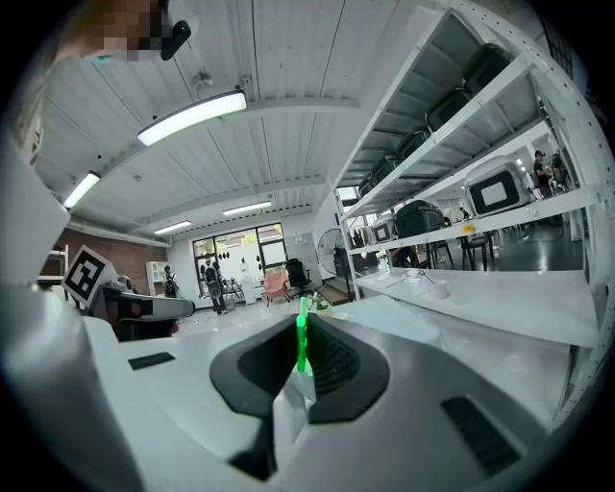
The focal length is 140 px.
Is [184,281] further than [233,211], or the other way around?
[184,281]

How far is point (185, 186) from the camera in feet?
7.475

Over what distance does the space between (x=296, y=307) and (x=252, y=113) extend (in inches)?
136.07

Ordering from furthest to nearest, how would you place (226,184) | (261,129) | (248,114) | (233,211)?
(233,211)
(226,184)
(261,129)
(248,114)

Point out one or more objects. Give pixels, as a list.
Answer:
- green stick (300, 339)

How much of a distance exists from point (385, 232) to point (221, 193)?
332.4 cm

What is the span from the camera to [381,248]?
3.560ft

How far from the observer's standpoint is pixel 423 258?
94.14 inches

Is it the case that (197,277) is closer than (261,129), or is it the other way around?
(261,129)

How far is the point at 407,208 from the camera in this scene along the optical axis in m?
0.945

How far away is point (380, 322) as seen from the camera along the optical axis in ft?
2.103

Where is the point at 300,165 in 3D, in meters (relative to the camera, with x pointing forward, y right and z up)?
(2.721, -0.147, 1.579)

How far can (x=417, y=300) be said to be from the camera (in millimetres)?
756

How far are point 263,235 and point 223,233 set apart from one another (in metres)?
1.442

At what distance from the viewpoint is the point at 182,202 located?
105.88 inches

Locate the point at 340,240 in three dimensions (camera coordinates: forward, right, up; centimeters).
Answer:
(253.9, 58.7, 5.8)

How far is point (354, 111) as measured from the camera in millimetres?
1485

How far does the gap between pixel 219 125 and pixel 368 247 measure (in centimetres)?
209.3
